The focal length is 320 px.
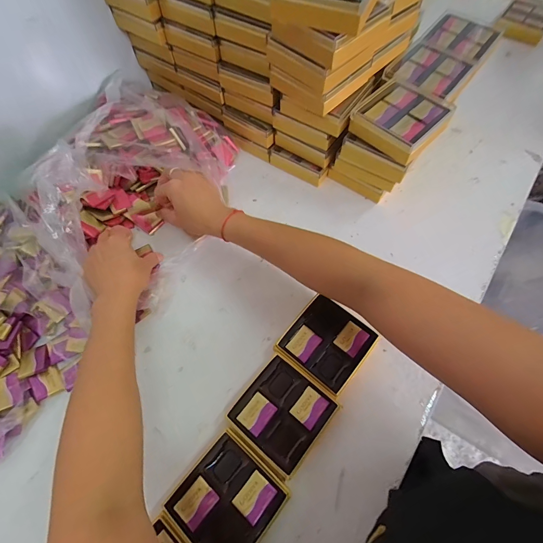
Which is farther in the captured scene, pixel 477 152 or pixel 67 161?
pixel 477 152

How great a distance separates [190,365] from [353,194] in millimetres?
374

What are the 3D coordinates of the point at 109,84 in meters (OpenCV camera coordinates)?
(-0.282, -0.325, 0.560)

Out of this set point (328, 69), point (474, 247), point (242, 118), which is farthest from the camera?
point (242, 118)

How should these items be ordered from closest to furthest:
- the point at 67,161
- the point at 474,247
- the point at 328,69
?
the point at 328,69 → the point at 67,161 → the point at 474,247

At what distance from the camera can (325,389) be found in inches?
15.08

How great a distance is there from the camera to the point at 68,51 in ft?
1.64

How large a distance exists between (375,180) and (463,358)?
31.8 centimetres

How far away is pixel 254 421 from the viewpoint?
14.48 inches

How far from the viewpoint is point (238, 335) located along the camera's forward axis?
1.470ft

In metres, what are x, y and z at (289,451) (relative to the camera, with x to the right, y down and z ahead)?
(0.021, 0.202, 0.363)

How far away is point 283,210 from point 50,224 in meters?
0.32

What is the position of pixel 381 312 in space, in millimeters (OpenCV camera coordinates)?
(110, 41, 325)

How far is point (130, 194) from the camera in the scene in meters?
0.54

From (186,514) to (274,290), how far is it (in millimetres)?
279

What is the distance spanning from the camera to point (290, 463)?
1.170 ft

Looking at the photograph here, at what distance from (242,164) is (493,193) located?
1.414 ft

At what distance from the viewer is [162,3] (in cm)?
47.4

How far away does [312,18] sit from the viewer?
1.144 feet

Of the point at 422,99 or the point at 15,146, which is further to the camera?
the point at 15,146

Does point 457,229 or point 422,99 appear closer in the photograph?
point 422,99

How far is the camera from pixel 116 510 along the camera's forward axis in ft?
0.80

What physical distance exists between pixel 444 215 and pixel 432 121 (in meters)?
0.15
